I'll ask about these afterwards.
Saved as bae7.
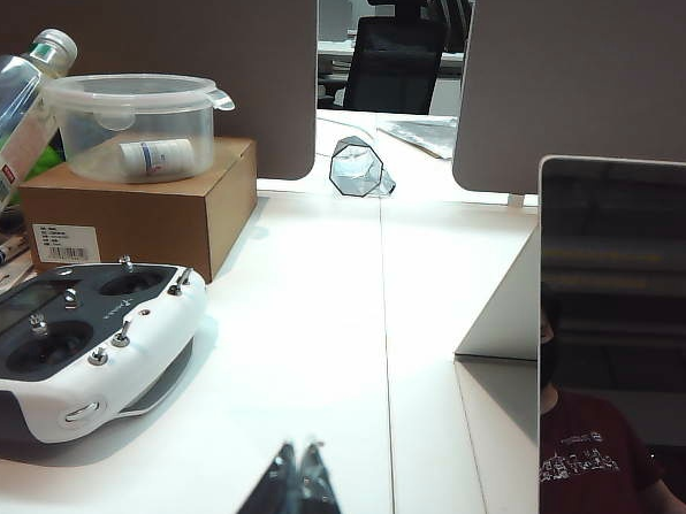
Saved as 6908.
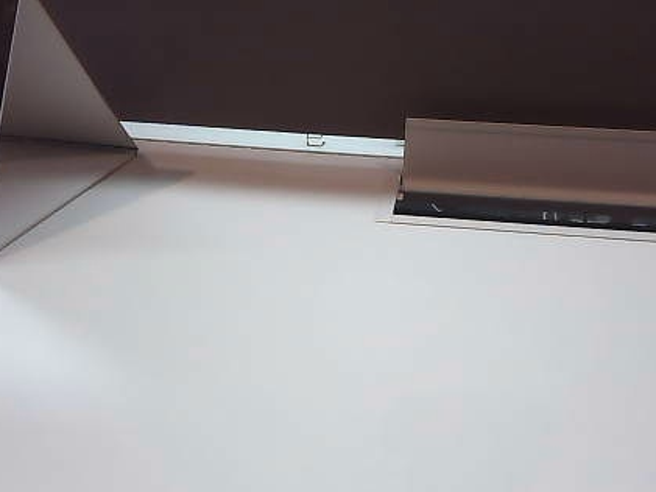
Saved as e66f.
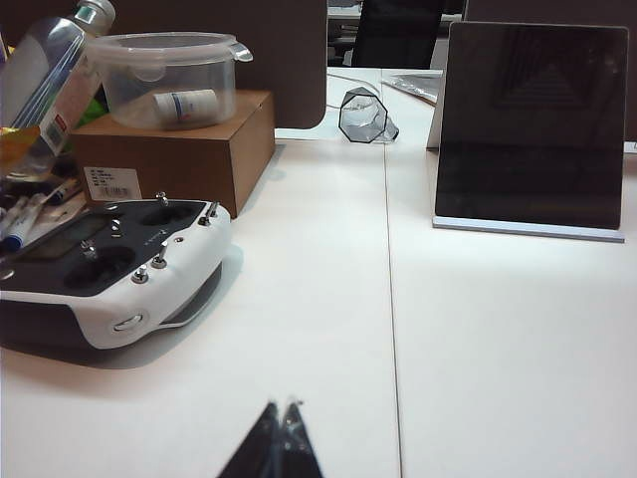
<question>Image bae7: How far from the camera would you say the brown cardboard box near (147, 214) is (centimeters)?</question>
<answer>47.2 cm.</answer>
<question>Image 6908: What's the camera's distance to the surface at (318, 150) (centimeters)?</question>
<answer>70.8 cm.</answer>
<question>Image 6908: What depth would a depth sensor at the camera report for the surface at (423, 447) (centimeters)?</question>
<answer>33.1 cm.</answer>
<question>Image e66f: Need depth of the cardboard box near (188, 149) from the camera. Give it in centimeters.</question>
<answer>45.8 cm.</answer>
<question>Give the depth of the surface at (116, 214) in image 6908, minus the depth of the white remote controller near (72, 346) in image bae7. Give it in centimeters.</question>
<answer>26.4 cm.</answer>
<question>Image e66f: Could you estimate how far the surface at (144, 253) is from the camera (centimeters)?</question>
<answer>32.6 cm.</answer>
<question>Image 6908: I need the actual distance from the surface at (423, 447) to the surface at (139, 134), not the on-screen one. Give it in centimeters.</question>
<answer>51.4 cm.</answer>
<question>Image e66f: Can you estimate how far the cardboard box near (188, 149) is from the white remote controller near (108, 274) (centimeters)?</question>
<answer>18.8 cm.</answer>
